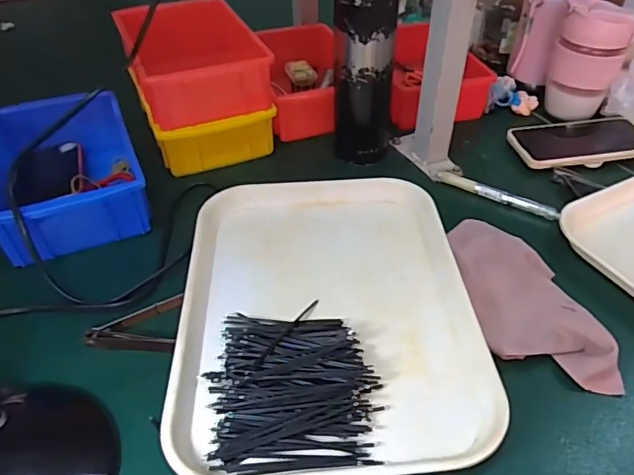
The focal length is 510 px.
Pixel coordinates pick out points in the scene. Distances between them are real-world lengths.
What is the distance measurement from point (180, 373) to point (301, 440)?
99mm

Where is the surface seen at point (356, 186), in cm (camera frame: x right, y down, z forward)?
(4.0, -5.2, 51.5)

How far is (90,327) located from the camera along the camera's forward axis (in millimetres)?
408

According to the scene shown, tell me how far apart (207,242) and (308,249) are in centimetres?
9.3

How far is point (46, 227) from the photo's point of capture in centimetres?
44.5

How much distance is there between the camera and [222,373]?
37.6 centimetres

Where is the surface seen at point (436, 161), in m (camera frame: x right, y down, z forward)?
(0.139, -0.087, 0.582)

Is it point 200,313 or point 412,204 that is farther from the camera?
point 412,204

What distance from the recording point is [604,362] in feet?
1.186

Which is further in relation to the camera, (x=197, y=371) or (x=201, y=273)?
(x=201, y=273)

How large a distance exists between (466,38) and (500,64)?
329 millimetres

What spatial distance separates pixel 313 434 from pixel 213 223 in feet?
0.756

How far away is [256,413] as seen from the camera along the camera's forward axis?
1.139 ft

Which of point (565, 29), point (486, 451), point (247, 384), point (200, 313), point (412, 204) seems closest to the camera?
point (486, 451)

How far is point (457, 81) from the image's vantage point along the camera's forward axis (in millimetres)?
519

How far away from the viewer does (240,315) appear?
0.425m

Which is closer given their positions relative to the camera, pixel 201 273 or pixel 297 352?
pixel 297 352

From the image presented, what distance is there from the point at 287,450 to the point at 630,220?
0.387 meters

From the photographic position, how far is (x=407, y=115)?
0.641 m

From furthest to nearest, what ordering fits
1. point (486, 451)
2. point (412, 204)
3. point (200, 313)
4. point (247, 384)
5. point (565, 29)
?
point (565, 29), point (412, 204), point (200, 313), point (247, 384), point (486, 451)

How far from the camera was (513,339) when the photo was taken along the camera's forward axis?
15.18 inches

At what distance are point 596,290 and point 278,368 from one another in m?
0.298

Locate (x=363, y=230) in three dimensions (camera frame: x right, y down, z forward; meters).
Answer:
(0.045, -0.007, 0.482)
